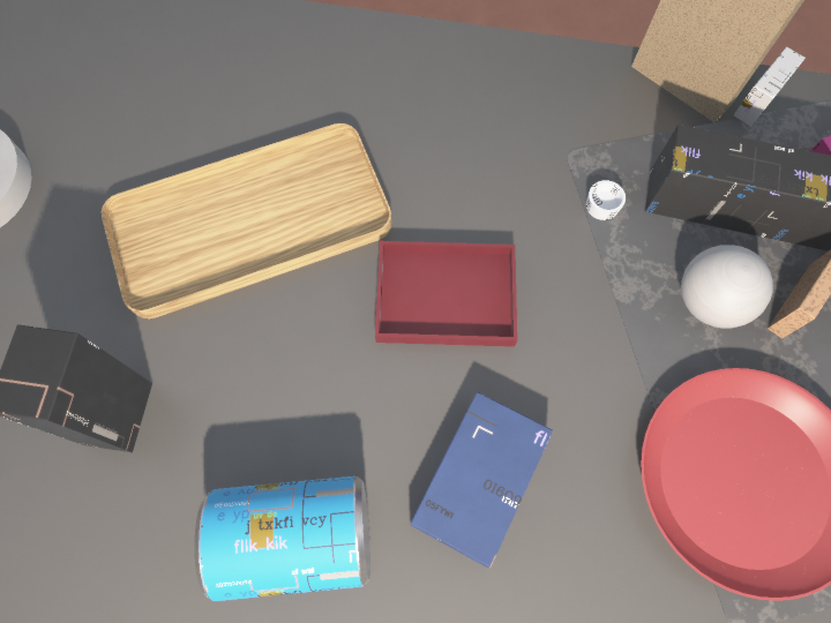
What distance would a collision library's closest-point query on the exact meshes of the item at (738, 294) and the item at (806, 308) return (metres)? 0.02 metres
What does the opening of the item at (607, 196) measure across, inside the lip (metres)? 0.03 metres
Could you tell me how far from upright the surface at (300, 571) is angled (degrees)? 50°
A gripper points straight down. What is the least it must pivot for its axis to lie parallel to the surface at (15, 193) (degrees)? 0°
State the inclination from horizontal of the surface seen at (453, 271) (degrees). 0°
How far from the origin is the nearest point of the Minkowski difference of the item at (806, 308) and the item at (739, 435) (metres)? 0.04 metres
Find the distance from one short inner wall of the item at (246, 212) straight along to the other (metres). 0.23 metres
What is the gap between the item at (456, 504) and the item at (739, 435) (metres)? 0.07 metres
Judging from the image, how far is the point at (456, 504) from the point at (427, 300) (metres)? 0.17 metres
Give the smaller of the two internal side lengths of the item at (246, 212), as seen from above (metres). 0.11 metres
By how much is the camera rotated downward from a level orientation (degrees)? 70°
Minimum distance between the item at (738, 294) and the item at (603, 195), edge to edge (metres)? 0.08 metres
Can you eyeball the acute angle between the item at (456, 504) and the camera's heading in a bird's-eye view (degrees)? 27°
